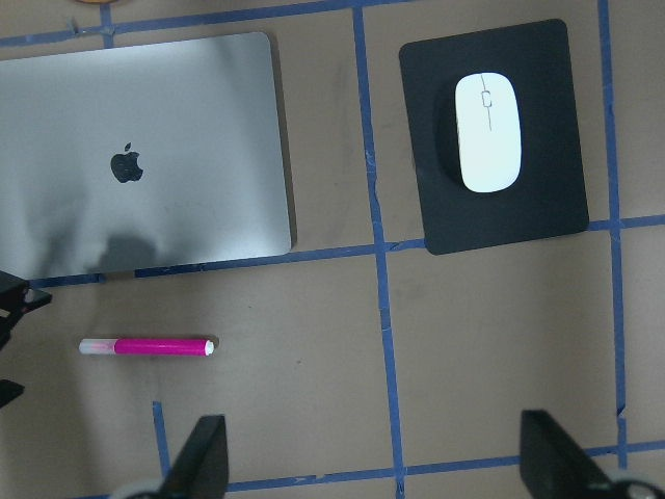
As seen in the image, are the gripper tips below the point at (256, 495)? No
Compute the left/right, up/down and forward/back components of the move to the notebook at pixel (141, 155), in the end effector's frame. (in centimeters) left 20.2, up 11.4, forward 32.8
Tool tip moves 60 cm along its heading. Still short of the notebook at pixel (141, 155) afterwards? No
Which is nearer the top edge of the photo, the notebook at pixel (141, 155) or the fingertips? The notebook at pixel (141, 155)
